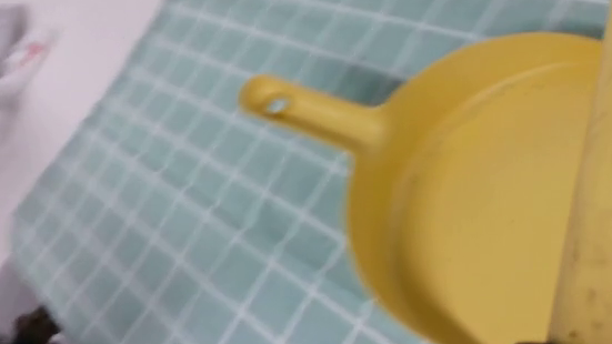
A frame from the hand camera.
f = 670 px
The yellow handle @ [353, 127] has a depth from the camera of 17.0 inches.
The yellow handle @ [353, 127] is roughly 1.1 inches across.
